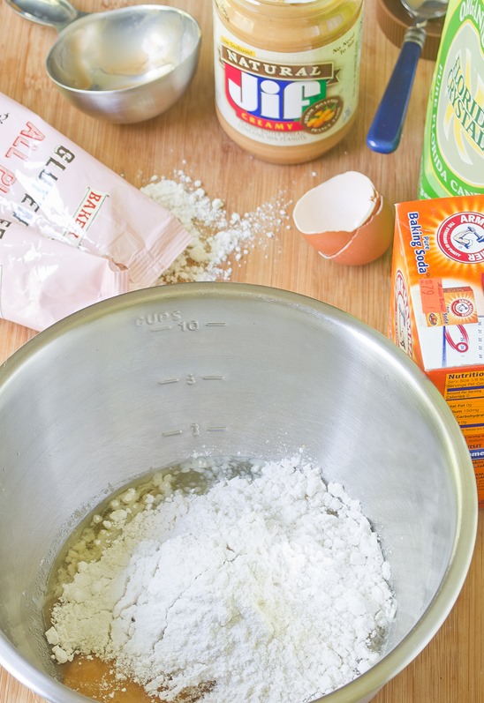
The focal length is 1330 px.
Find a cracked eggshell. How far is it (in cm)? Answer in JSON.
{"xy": [346, 220], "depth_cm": 69.4}
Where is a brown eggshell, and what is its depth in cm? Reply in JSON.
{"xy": [367, 238], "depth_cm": 68.0}
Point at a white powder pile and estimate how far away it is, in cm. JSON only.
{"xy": [212, 228], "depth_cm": 72.1}
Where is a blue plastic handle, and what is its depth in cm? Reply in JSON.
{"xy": [396, 97], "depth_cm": 68.7}
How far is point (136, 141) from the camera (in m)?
0.758
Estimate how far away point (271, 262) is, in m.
0.711
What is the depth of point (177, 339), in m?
0.637
